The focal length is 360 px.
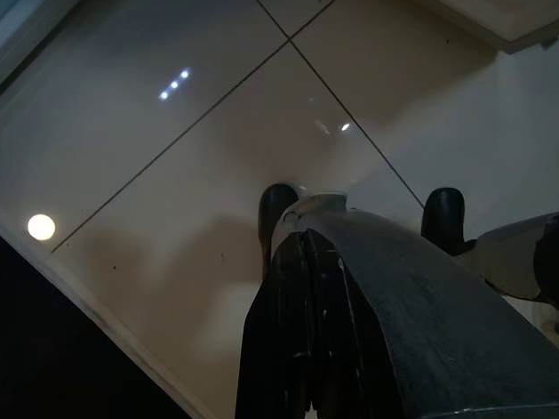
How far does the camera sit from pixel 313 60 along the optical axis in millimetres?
586

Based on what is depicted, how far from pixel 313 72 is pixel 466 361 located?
566 millimetres

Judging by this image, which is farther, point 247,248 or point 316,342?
point 247,248

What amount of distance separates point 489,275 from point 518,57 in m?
0.394

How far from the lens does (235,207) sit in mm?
605

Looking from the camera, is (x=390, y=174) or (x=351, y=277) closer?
(x=351, y=277)

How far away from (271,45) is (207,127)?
165 millimetres

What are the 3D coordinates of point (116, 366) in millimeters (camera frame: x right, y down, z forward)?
(-269, 260, 606)

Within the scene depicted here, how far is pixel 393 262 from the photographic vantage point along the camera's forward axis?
0.100 m

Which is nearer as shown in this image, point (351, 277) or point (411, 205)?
point (351, 277)

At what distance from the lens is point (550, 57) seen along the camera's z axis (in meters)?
0.593

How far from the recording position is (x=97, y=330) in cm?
60.0

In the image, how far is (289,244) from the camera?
101mm

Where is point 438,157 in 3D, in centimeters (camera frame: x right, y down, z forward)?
(27.0, -8.9, 61.3)

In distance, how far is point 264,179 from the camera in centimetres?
60.2

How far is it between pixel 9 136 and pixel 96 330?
13.17 inches

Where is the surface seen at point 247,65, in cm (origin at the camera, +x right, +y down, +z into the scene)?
(-5.0, -23.0, 58.1)

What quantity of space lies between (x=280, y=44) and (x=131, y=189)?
1.091 ft

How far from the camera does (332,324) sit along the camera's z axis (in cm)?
7.1

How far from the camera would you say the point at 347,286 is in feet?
0.266

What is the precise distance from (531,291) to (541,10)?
34.0 cm
